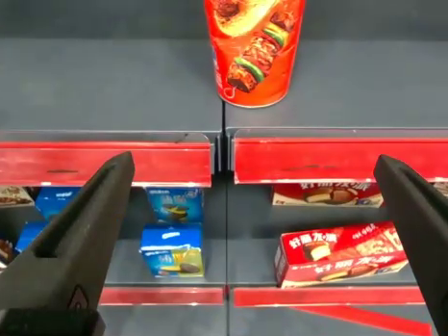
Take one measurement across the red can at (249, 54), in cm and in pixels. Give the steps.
Actual size ≈ 6.3 cm
Edges: (213, 54), (296, 54)
Size in pixels = 296 − 213 = 83 px
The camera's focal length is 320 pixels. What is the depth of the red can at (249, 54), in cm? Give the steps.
Depth = focal length × actual size / size in pixels = 320 × 6.3 / 83 = 24.3 cm
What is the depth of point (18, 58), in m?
0.32
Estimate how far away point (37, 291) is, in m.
0.07
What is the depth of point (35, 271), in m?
0.07
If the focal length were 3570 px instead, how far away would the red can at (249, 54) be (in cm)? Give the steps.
Depth = focal length × actual size / size in pixels = 3570 × 6.3 / 83 = 271.0 cm
